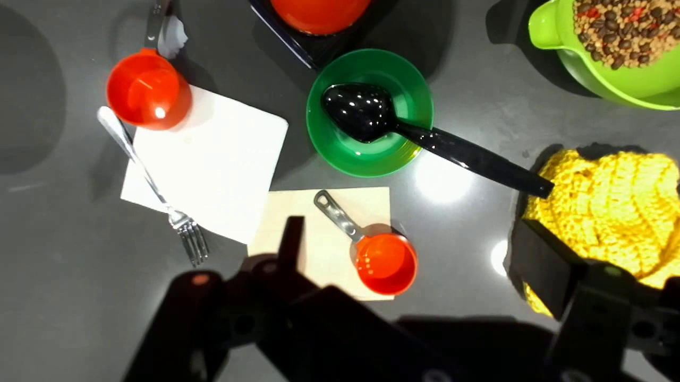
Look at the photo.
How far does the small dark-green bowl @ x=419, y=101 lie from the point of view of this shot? It's about 37.8cm away.
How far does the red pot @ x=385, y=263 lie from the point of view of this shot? It's about 43.9cm away.
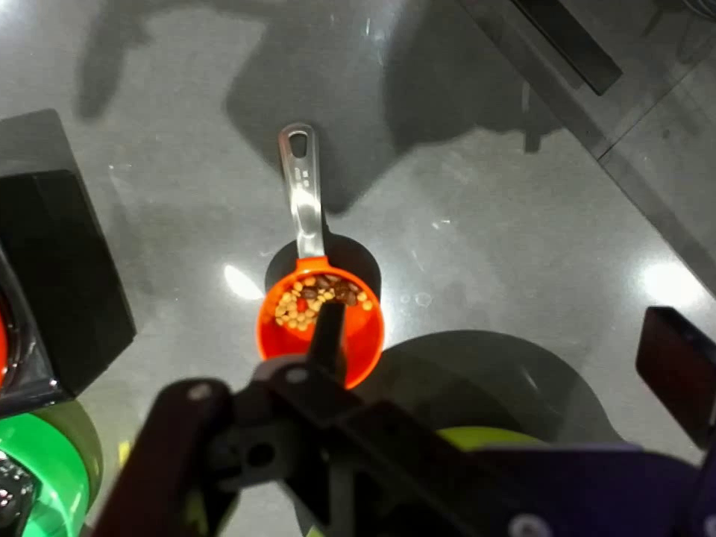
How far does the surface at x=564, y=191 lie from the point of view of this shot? It's about 29.1cm away.
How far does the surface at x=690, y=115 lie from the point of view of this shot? It's about 118.0cm away.
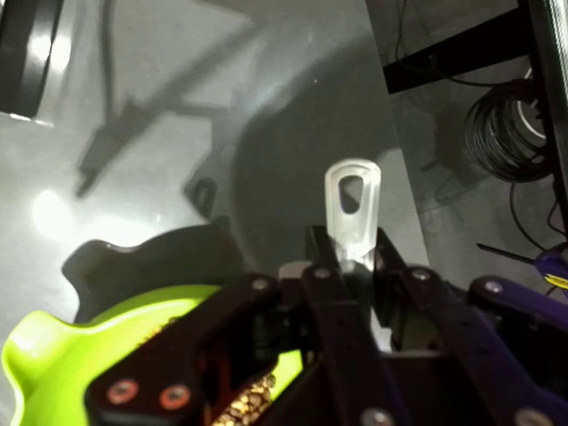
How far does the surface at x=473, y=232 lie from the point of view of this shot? It's about 141.8cm away.
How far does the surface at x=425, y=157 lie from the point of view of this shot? It's about 134.1cm away.
